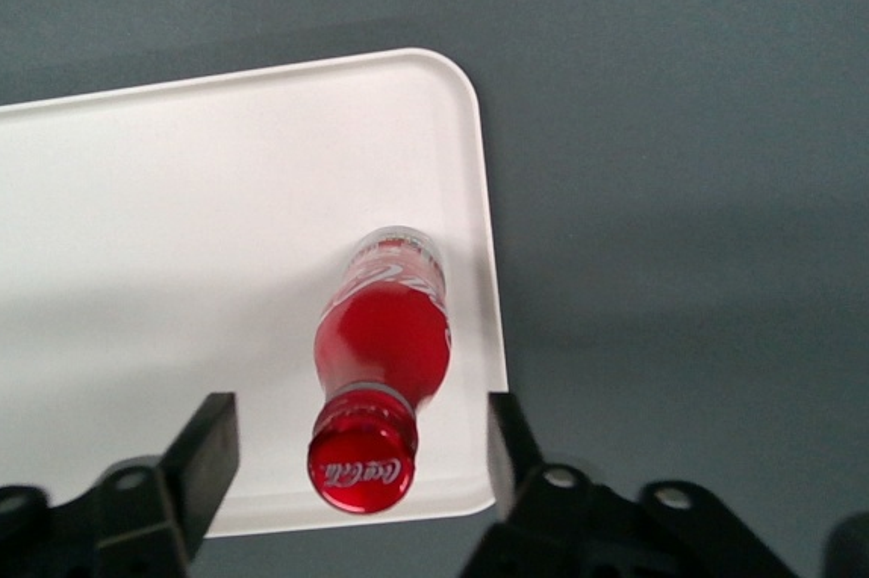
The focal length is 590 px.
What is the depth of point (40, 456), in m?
0.354
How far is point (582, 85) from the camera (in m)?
0.309
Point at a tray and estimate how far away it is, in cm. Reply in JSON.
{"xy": [123, 253], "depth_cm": 33.0}
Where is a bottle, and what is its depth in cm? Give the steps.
Location: (382, 342)
Endpoints: (316, 366), (443, 374)
Span in the image = √((443 - 316)² + (374 - 366)²) = 127 px
Physical span ≈ 4.4 cm
Depth = focal length × physical span / span in the image = 590 × 4.4 / 127 = 20.4 cm
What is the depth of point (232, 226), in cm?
32.6
